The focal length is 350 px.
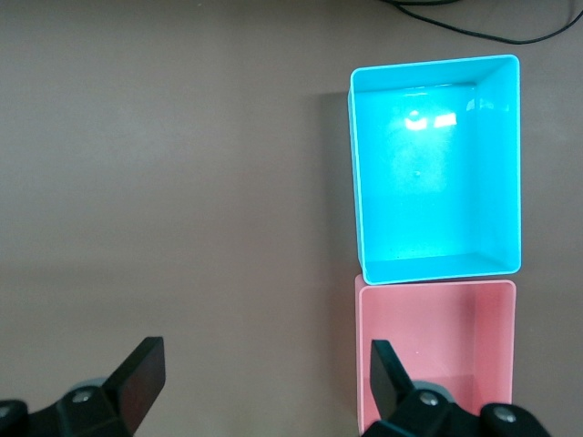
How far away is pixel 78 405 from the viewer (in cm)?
10.1

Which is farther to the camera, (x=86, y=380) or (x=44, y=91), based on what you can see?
(x=86, y=380)

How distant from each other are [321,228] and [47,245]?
0.499 meters

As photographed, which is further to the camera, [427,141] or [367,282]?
[427,141]

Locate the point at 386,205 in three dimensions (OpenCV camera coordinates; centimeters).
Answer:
(16.3, -2.6, 62.0)

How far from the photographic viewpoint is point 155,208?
0.627m

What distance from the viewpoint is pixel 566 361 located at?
2.113 feet

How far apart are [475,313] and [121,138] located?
70.4 cm

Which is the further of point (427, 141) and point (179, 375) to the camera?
point (179, 375)

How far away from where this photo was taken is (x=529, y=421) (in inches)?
3.70

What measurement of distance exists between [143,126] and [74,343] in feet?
1.403

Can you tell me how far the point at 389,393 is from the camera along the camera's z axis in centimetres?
11.8

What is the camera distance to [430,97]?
59.7cm

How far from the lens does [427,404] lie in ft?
0.333

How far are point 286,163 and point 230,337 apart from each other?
335 millimetres

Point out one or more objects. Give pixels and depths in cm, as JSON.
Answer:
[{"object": "blue bin", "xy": [436, 172], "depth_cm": 61.2}]

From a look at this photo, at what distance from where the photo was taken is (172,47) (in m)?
0.596

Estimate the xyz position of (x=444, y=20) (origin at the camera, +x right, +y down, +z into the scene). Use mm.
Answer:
(251, -334, 584)
